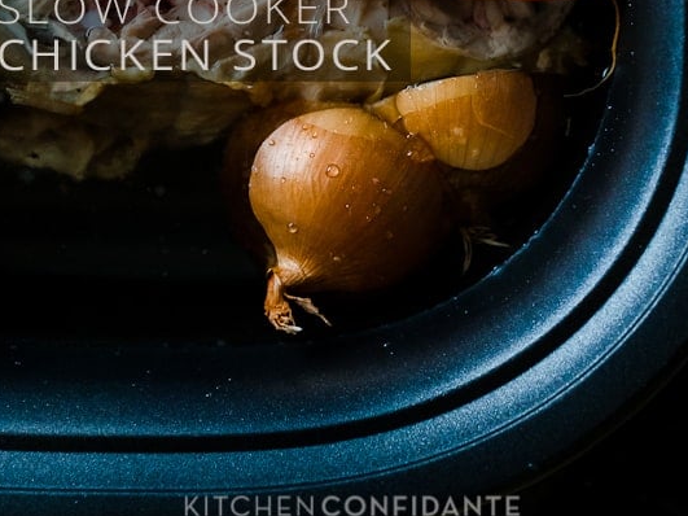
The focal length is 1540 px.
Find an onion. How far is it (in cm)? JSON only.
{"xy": [342, 206], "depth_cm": 48.1}
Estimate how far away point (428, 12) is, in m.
0.50
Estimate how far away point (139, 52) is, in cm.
48.8
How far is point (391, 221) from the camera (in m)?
0.49
